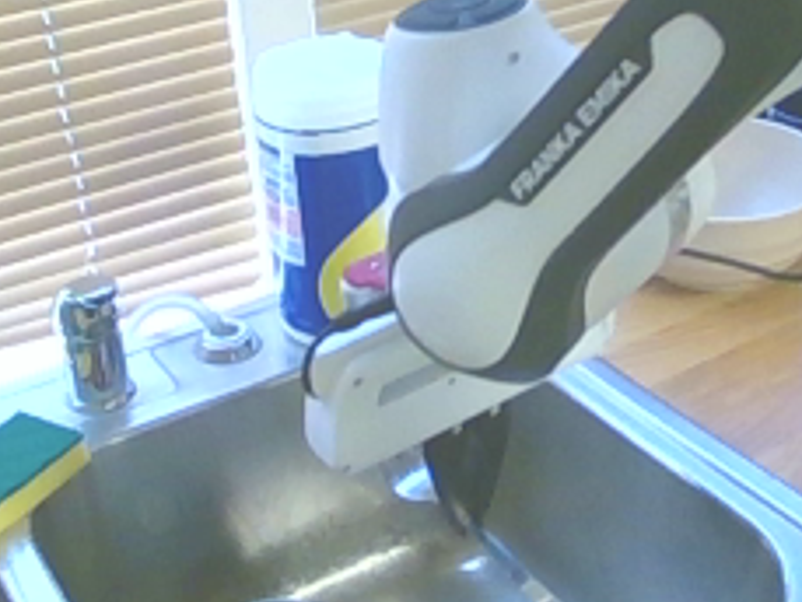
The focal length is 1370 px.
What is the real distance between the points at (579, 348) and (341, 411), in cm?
16.9
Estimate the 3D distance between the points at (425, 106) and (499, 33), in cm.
5.2
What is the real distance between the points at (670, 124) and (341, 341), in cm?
28.4
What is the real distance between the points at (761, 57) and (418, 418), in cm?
36.0
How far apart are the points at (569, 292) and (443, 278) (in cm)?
5.4
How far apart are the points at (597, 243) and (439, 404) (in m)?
0.259
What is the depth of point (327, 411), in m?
0.736
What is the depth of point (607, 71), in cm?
51.4
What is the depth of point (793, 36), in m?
0.478
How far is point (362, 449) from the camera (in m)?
0.750
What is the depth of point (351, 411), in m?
0.733
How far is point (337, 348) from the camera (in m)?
0.730
